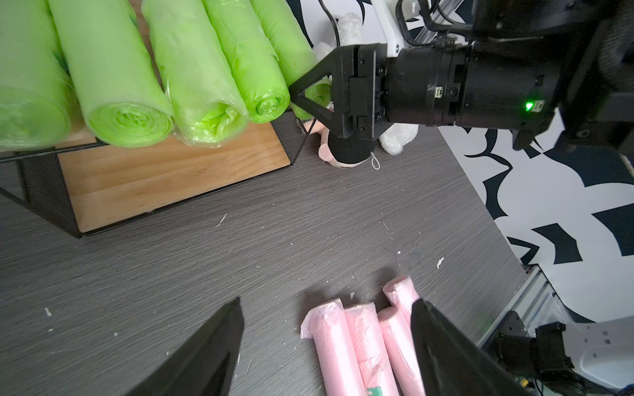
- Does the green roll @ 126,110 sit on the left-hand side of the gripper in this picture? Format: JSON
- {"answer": true}
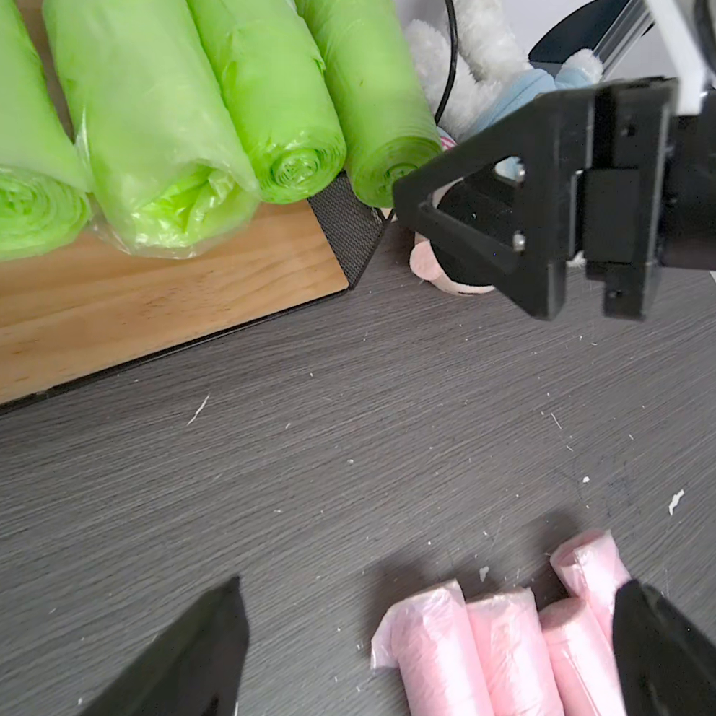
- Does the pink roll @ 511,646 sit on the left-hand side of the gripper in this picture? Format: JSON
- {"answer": false}
